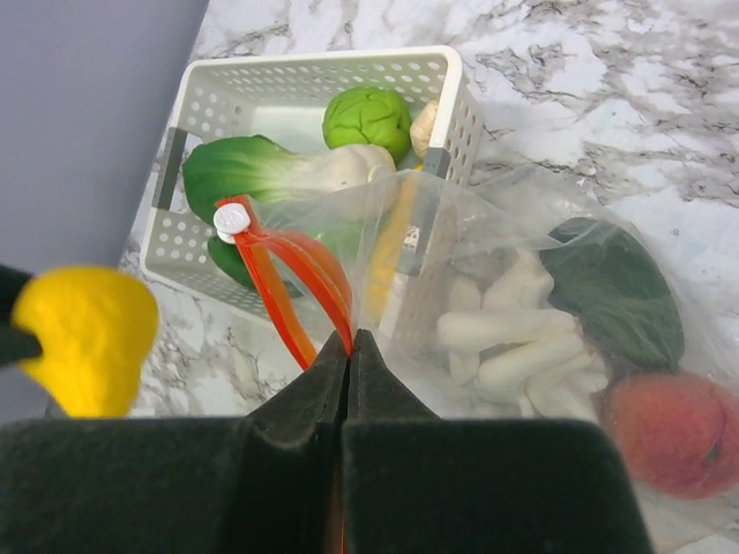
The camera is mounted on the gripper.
Can you tell how far the spot at pixel column 155, row 22 is from the camera in millimeters? Return JSON. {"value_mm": 582}
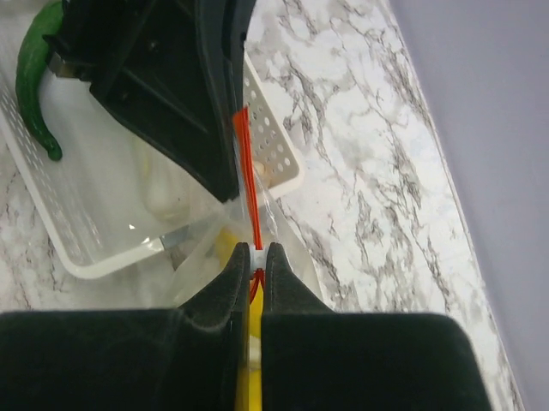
Can you tell how far the spot at pixel column 304, row 222 is from the camera in millimeters? Return JSON. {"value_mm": 400}
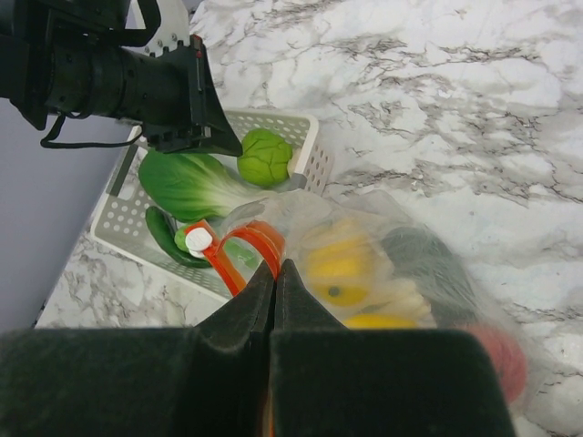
Can you tell how far the spot at pixel column 113, row 269 is from the camera in millimeters? Return JSON. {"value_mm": 571}
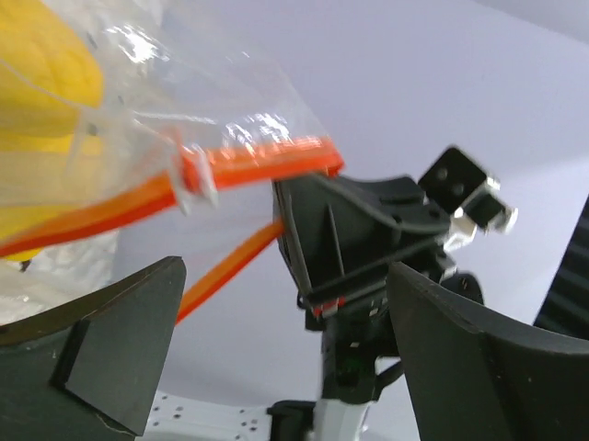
Can you tell how far the spot at pixel column 223, row 306 is from the camera in millimeters? Return JSON. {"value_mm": 788}
